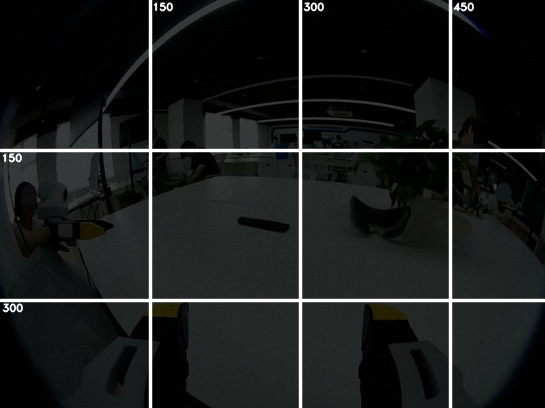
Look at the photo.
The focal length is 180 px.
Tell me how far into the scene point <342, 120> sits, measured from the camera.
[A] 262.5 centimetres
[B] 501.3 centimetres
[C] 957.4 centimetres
B

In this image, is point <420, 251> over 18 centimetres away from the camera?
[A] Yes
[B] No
A

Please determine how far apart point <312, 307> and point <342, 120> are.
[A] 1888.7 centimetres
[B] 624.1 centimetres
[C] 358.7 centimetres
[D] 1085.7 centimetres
B

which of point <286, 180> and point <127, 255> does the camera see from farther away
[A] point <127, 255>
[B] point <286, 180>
B

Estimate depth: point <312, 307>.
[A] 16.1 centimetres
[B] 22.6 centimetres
B

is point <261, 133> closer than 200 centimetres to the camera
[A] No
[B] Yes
A

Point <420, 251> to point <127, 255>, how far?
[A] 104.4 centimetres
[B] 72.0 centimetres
B

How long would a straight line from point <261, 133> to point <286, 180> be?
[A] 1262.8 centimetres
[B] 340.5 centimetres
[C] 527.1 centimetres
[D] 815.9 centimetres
C

